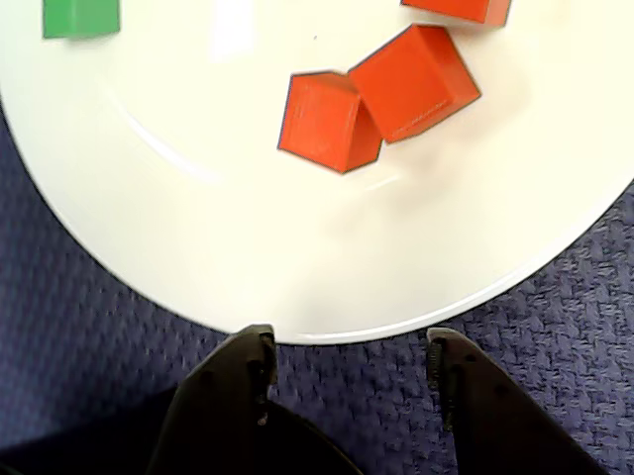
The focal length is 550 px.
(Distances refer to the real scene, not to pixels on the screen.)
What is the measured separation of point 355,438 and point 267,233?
79mm

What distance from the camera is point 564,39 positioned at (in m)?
0.124

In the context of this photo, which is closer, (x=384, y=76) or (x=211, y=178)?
(x=384, y=76)

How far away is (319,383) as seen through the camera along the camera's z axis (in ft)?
0.605

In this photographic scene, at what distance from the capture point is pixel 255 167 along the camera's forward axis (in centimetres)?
18.1

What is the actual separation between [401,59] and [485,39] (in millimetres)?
26

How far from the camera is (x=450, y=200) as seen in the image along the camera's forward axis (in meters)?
0.150

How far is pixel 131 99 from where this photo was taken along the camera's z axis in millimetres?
191

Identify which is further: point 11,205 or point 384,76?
point 11,205

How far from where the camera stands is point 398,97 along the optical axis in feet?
0.444

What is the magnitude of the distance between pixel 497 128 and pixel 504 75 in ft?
0.049

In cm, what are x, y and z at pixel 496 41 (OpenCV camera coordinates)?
(3.8, -5.3, 13.6)

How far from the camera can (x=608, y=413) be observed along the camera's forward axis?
14.2 cm

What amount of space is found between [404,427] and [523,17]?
5.27 inches

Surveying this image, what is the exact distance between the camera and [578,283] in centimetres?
14.1

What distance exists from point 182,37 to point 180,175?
0.173ft

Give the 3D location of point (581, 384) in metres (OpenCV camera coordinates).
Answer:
(0.067, 0.045, 0.145)

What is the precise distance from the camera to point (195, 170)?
0.190m

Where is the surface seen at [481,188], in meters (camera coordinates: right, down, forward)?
(0.034, -0.012, 0.144)

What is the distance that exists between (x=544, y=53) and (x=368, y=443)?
0.140 m

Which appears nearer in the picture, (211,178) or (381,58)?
(381,58)
